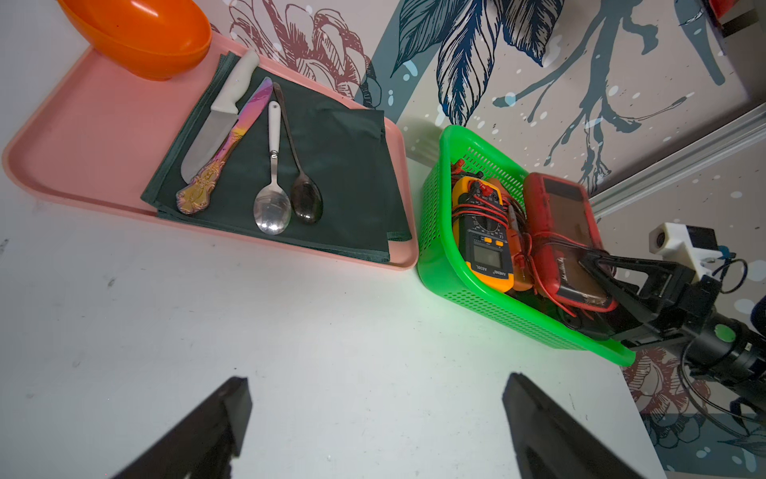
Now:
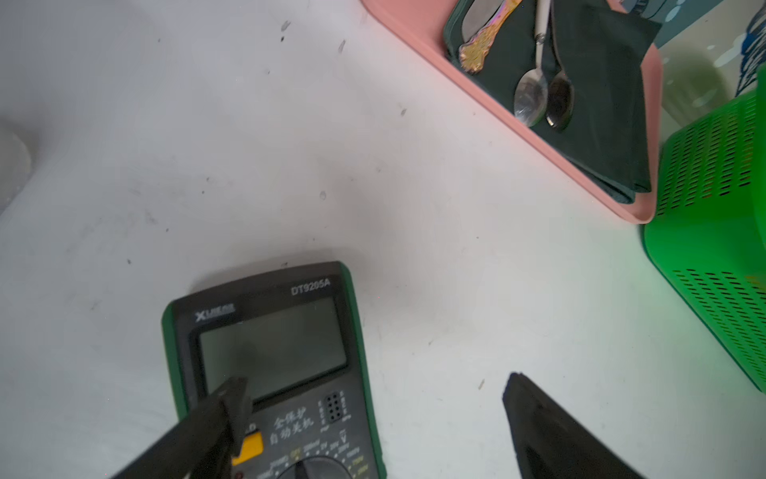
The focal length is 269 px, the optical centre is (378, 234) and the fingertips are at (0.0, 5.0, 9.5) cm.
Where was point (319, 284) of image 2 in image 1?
out of view
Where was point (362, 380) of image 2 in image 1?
out of view
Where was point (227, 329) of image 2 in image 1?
out of view
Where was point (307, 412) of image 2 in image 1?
out of view
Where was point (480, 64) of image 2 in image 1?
[205, 201]
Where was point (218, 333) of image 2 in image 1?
out of view
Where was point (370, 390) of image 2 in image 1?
out of view
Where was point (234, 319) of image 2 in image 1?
out of view
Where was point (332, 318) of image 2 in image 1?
out of view
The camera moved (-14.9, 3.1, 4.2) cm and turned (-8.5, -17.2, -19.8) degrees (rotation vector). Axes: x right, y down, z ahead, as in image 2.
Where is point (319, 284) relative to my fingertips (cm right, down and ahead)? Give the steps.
Match in image 1: out of view, so can't triangulate
Depth: about 13.7 cm
Right of the camera = (x - centre x) * depth / focal length = (319 - 378) * 13.7 / 269 = -3.0 cm
Down from the camera = (y - centre y) * depth / focal length = (284 - 234) * 13.7 / 269 = 2.5 cm
From the fingertips = (right, down, depth) - fingertips = (-3.0, 2.5, 13.7) - (0.0, 5.0, 9.5) = (-3.0, -2.5, 4.2) cm
Between the fingers? no
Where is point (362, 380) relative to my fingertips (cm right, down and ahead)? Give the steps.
Match in image 1: out of view, so can't triangulate
Depth: about 14.0 cm
Right of the camera: about -0.8 cm
Down from the camera: about 7.1 cm
From the fingertips = (right, down, depth) - fingertips = (-0.8, 7.1, 14.0) - (0.0, 5.0, 9.5) = (-0.8, 2.1, 4.5) cm
Between the fingers? no
